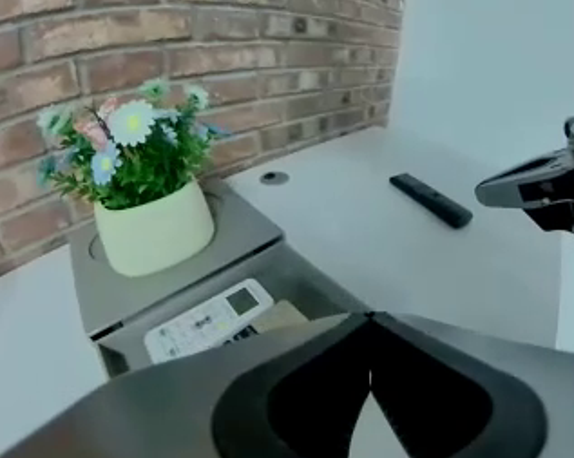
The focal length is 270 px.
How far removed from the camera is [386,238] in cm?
40.4

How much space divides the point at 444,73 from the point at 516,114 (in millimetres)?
259

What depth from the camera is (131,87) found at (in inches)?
14.51

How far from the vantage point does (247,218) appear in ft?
1.233

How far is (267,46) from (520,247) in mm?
598

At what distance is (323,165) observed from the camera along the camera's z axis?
59.9cm

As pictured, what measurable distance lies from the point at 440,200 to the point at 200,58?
0.490 meters

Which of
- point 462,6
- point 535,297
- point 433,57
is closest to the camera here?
point 535,297

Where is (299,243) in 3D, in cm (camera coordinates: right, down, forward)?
(1.8, 2.1, 40.7)

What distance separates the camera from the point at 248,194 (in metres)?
0.512

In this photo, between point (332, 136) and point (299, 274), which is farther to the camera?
point (332, 136)

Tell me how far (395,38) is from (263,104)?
531 millimetres

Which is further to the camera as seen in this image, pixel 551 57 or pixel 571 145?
pixel 551 57

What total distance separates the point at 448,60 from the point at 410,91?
168 mm

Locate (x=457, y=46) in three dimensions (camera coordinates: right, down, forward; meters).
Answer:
(0.473, -0.533, 0.577)

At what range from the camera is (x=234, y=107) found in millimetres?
496

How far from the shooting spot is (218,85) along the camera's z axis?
0.453 metres

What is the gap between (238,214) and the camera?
15.05 inches

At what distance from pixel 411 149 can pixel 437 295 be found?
0.502 m

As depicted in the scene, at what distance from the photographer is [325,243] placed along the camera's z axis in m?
0.405

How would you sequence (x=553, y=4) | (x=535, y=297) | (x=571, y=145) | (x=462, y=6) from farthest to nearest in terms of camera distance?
(x=462, y=6) > (x=553, y=4) > (x=535, y=297) > (x=571, y=145)

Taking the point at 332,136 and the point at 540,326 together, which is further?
the point at 332,136

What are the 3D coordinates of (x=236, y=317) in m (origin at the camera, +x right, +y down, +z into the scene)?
(-0.053, 0.090, 0.287)
